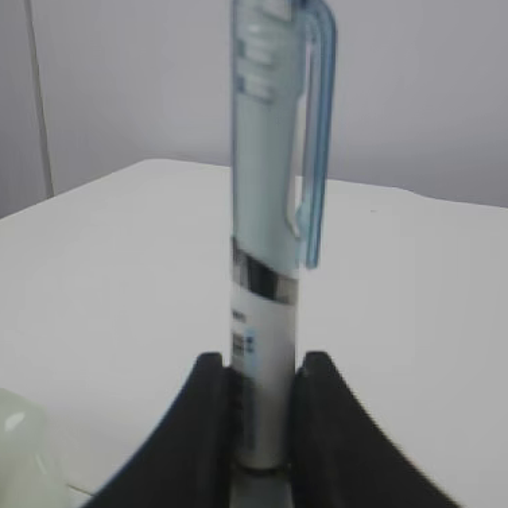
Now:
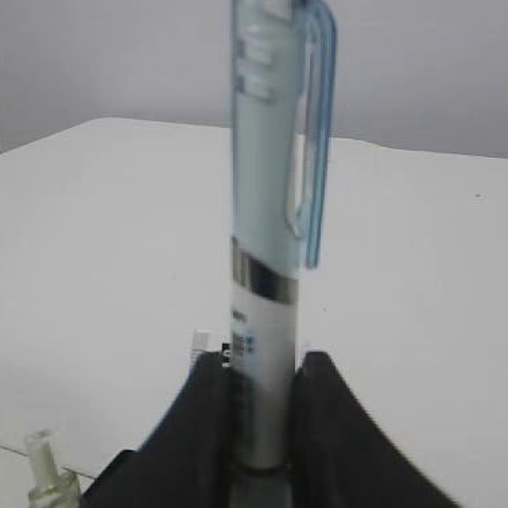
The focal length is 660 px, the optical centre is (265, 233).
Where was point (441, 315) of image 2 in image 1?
[485, 376]
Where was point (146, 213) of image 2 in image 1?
[199, 262]
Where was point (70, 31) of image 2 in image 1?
[124, 79]
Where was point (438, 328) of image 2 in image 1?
[483, 389]
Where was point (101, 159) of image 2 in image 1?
[154, 205]
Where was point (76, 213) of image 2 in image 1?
[134, 260]
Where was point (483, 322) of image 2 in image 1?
out of view
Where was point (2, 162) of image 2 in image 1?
[56, 203]
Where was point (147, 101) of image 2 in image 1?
[194, 146]
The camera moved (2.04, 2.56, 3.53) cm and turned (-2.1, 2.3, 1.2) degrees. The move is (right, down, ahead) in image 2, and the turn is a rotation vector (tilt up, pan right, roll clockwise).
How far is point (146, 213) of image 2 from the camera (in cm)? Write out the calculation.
Match in image 1: (199, 262)
Lens distortion: small
Corrected for the turn = (199, 262) rotated by (2.1, -2.3, -1.2) degrees = (173, 240)
Parallax in x = 173 - 146 = 27 px
Pixels from centre = 173 - 265 = -92 px
Depth = (focal length * move right - pixels from centre * move ahead) / parallax = (660 * 2.04 - (-92) * 3.53) / 27 = (1346.4 - (-324.76)) / 27 = 1671.16 / 27 = 61.9 cm
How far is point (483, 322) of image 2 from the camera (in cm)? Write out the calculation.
Match in image 1: out of view, so can't triangulate
Estimated depth: about 43.7 cm
